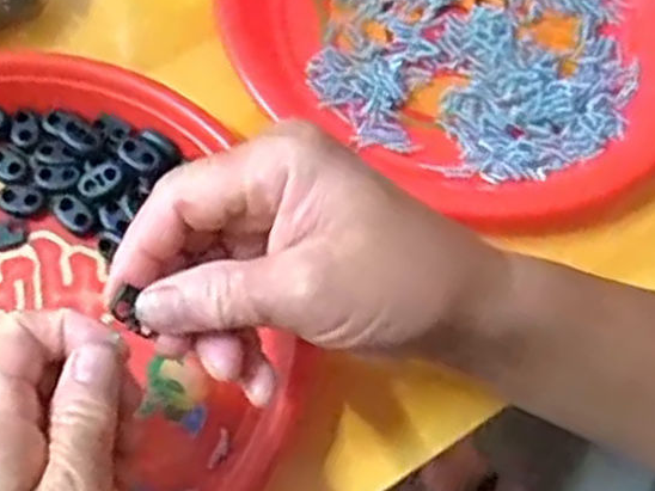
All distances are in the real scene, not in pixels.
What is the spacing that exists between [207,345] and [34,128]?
165 mm

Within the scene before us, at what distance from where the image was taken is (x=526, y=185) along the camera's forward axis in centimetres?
41.8

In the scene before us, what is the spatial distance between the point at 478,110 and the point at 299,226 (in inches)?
7.41

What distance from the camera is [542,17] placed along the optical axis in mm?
465

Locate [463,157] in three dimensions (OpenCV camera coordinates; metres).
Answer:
(0.060, -0.040, 0.423)

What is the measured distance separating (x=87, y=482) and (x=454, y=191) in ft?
0.755

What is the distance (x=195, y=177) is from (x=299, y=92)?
16.5 cm

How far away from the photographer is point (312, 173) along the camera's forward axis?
27.0cm

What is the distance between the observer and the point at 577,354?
1.008 ft

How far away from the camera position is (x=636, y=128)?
1.434 ft

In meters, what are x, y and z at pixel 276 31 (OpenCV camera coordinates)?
(-0.026, -0.103, 0.434)

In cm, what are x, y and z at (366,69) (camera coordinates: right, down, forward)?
(1.6, -8.4, 43.4)

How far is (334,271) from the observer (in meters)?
0.262

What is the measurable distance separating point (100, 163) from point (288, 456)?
151 mm

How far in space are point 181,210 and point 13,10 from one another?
19.3 centimetres

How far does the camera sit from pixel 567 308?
29.6 centimetres

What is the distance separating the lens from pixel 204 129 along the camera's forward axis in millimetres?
388

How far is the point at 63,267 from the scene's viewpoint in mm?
375
